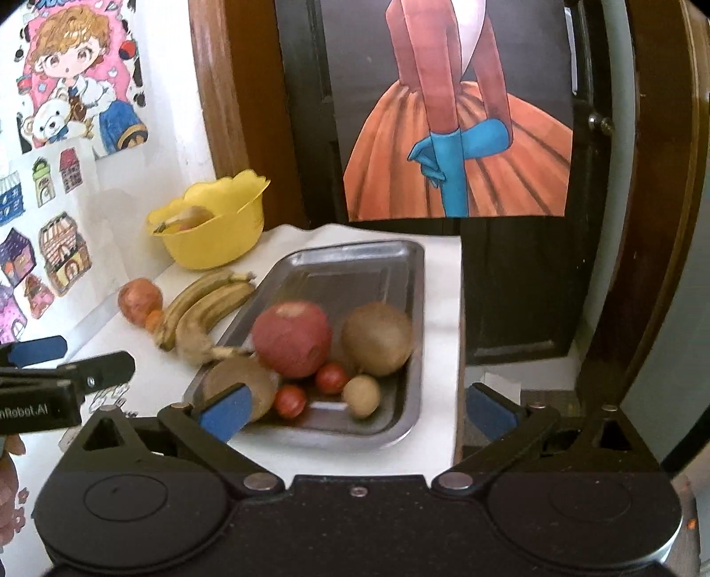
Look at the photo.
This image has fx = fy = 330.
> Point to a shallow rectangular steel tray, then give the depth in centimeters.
(394, 266), 41.4 cm
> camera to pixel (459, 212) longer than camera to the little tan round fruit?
yes
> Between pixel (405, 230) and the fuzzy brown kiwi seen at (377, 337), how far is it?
62.4 cm
